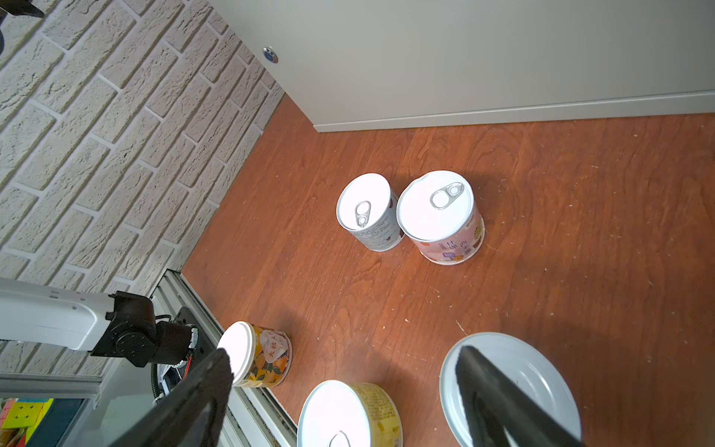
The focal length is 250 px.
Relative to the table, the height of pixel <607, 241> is 0 mm.
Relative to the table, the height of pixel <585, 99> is 24 mm.
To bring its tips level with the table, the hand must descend 189 mm.
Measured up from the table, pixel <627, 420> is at 0 mm.
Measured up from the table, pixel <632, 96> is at 22 mm.
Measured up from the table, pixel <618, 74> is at 48 mm.
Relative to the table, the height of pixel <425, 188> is 61 mm.
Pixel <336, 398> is 61 mm above the table.
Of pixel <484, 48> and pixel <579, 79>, pixel <579, 79> is lower.
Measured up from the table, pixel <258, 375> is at 43 mm.
